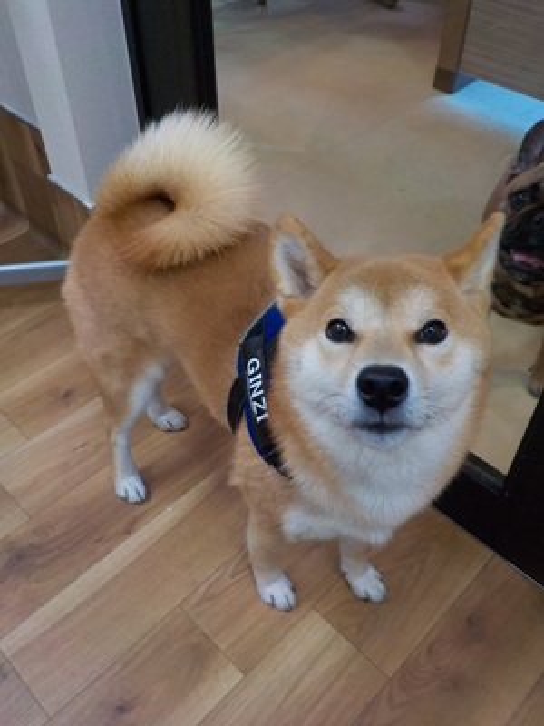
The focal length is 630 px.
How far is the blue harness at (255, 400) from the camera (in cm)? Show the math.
Opposite edges: (275, 303), (280, 473)
Physical size: about 15.9 cm
Apparent size = sqrt((280 - 275)^2 + (473 - 303)^2) = 170 px
Depth = focal length * physical size / apparent size = 630 * 15.9 / 170 = 58.9 cm
